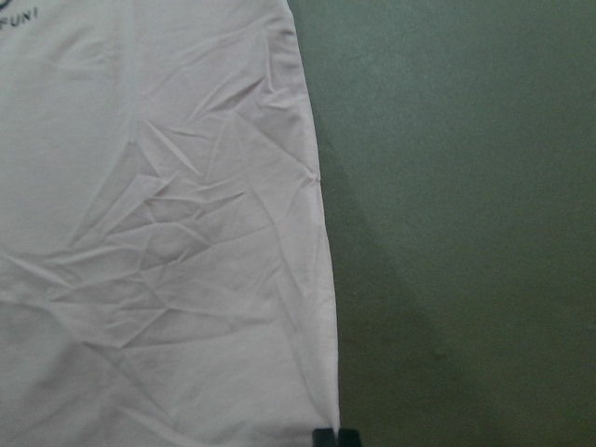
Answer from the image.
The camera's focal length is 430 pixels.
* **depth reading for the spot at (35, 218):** 26.3 cm
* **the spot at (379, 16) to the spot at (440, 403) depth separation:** 7.0 cm
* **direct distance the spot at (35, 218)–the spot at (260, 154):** 14.3 cm
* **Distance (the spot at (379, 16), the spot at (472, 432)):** 24.2 cm
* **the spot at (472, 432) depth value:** 19.9 cm
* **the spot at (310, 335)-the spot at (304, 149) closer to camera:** The spot at (310, 335)
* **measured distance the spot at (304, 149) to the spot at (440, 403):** 15.1 cm
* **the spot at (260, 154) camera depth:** 25.4 cm
